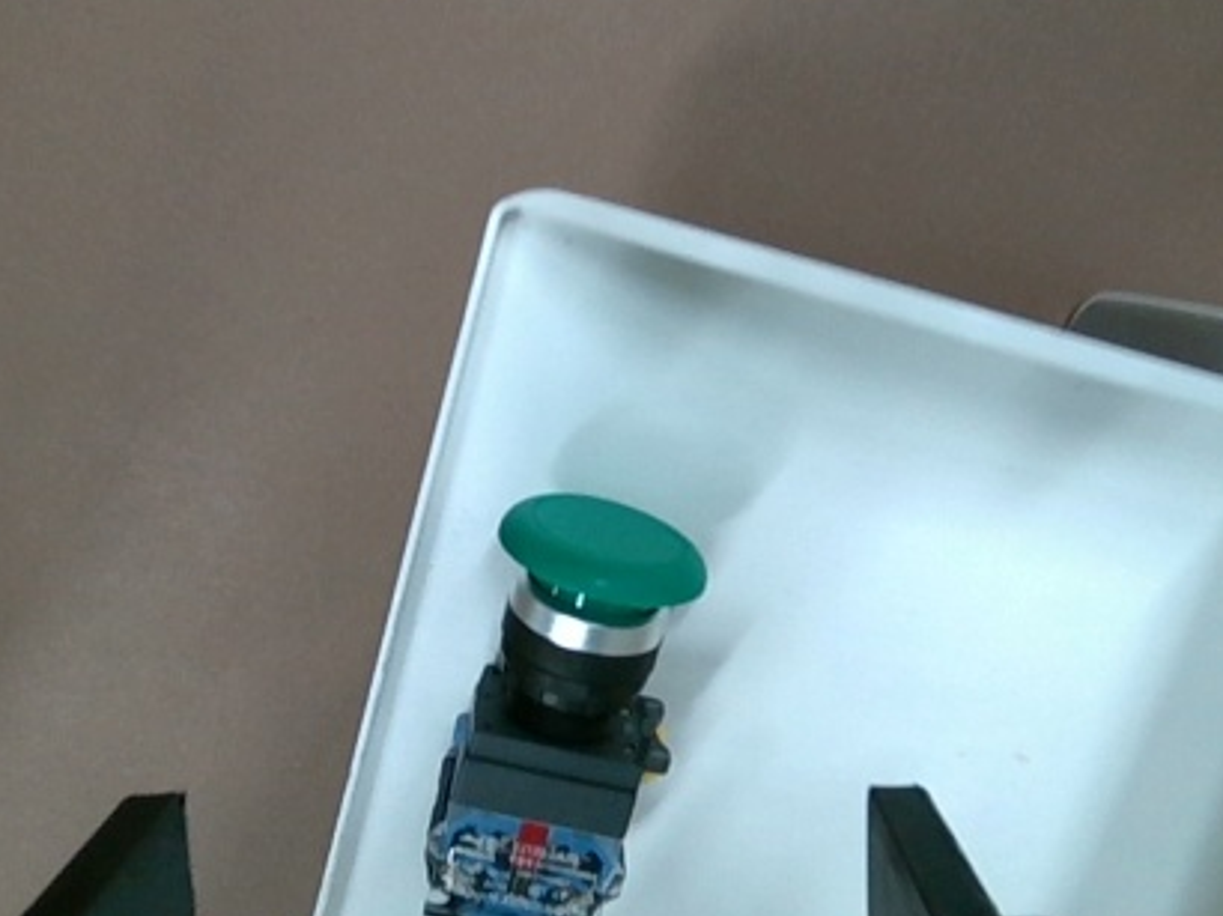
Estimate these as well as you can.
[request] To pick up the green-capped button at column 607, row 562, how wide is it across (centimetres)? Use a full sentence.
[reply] The green-capped button at column 607, row 562 is roughly 3.6 cm across.
